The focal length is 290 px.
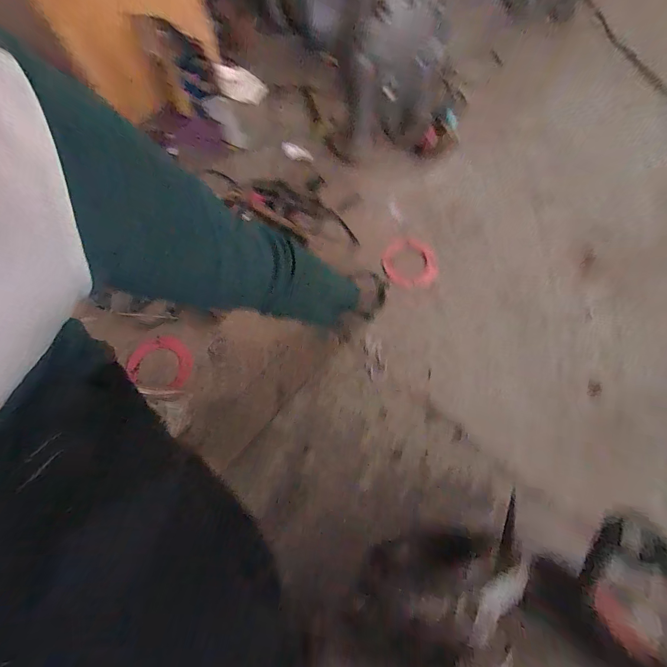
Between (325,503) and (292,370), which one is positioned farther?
(292,370)

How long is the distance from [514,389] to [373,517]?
18.39 inches

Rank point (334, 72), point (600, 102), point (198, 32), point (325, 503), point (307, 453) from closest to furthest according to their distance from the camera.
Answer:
1. point (325, 503)
2. point (307, 453)
3. point (198, 32)
4. point (334, 72)
5. point (600, 102)

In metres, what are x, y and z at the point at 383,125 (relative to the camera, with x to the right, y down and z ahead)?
(0.166, -0.696, 0.958)

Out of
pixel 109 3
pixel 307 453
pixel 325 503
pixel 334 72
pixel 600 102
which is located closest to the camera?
pixel 325 503

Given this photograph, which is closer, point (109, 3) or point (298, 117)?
point (109, 3)

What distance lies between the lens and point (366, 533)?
50.9 centimetres

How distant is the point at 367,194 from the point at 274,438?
2.476 feet

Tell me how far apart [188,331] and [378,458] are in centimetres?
55.1

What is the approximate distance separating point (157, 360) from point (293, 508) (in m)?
0.48

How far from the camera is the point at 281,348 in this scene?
29.52 inches

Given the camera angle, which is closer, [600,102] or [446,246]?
[446,246]

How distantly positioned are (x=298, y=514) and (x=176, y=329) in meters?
0.52

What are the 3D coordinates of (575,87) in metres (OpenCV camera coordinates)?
(0.904, -0.922, 1.069)

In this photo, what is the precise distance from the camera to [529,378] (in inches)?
28.46

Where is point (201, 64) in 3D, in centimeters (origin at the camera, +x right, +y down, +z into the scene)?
(-40.1, -81.3, 86.5)

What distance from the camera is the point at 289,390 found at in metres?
0.72

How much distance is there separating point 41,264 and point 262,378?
0.58 metres

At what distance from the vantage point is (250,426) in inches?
26.36

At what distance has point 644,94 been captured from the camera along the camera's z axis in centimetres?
92.7

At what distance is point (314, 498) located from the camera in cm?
57.3

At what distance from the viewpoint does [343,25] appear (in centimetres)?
80.0

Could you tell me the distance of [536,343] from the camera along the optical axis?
747mm
